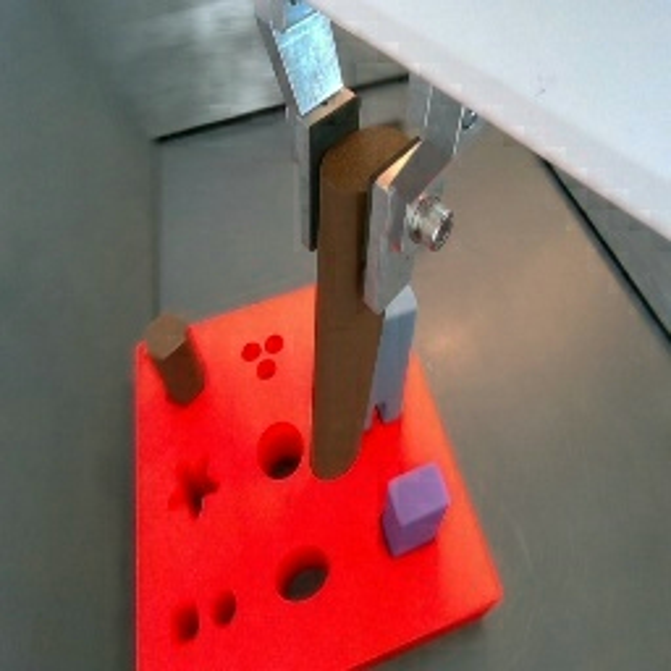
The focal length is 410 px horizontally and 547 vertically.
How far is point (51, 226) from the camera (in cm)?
38.2
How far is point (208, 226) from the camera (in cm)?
50.0
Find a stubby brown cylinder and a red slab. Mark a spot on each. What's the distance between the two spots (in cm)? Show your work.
Stubby brown cylinder: at (171, 347), depth ≈ 29.5 cm
Red slab: at (221, 538), depth ≈ 28.3 cm
Offset across the image ≈ 10.7 cm
Depth offset = 29.5 − 28.3 = 1.2 cm
Distance = √(offset across the image² + depth offset²) = √(10.7² + 1.2²) = 10.8 cm
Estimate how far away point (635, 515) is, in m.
0.325
